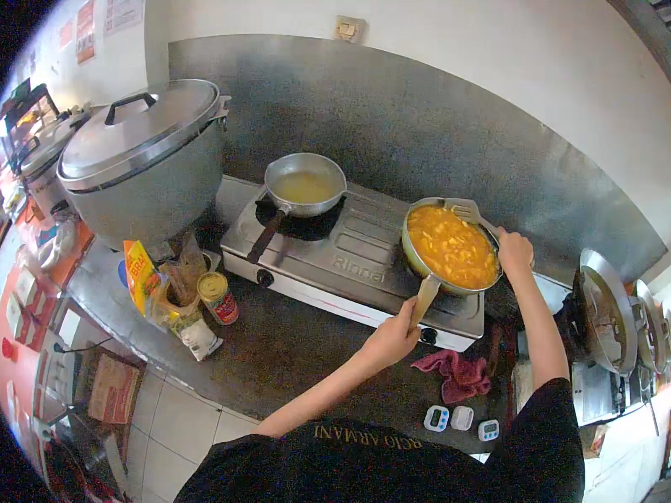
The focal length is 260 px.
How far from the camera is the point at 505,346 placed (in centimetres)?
59.8

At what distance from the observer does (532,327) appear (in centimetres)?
33.4

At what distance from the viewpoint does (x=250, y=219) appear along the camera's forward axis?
65.6cm

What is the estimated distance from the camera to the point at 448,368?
57.8 cm

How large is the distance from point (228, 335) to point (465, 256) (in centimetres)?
60.9

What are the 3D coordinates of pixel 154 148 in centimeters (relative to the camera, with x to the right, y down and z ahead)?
(-39.1, -21.5, 41.2)

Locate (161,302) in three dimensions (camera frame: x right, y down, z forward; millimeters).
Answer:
(-424, 120, 509)

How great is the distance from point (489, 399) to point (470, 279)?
368mm

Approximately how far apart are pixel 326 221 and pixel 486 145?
0.568m

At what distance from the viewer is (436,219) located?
0.641m

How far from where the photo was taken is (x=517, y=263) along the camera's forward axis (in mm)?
418

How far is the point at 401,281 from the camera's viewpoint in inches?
24.18

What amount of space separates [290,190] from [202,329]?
0.415 metres

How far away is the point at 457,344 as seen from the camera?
1.945ft

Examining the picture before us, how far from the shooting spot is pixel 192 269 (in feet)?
1.704

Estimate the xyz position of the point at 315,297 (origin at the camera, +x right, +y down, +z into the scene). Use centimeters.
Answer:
(-4.8, 10.9, 60.4)
